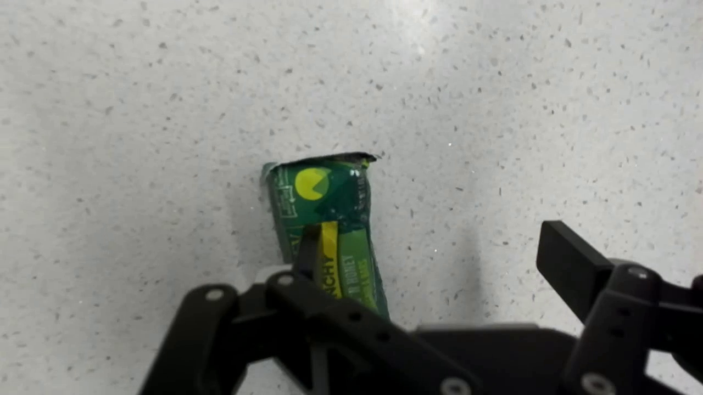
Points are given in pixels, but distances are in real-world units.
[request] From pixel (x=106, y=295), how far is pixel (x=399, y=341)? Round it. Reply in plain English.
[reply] They're about 17 cm apart.
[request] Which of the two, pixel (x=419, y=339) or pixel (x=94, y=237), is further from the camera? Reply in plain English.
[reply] It would be pixel (x=94, y=237).
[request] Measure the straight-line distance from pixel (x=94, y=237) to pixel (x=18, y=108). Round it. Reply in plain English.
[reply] Roughly 6 cm in a straight line.
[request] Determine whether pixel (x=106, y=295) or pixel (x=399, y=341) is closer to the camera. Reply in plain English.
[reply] Closer: pixel (x=399, y=341)
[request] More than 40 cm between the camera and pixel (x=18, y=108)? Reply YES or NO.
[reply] NO
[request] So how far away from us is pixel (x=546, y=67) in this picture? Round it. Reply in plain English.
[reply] Around 19 cm.
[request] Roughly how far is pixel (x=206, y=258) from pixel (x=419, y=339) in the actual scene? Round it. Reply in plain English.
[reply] Roughly 14 cm.
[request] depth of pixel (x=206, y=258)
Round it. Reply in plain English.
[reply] 20 cm, roughly.
